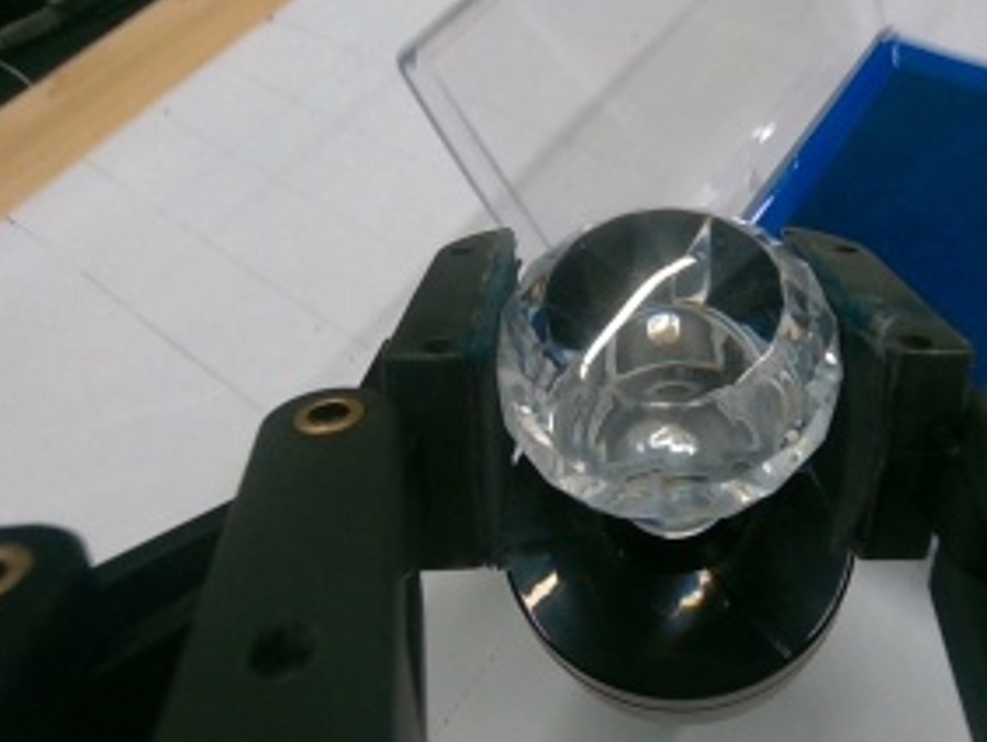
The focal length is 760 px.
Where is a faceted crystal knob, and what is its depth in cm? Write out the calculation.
Location: (666, 365)
Edge pixels: (520, 443), (820, 293)
Span in the image = sqrt((820 - 520)**2 + (443 - 293)**2) = 335 px
Actual span ~ 4.1 cm
Distance from the camera = focal length * actual span / span in the image = 760 * 4.1 / 335 = 9.3 cm
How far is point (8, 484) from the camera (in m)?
0.198
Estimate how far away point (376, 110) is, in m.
0.262
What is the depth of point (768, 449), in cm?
8.6
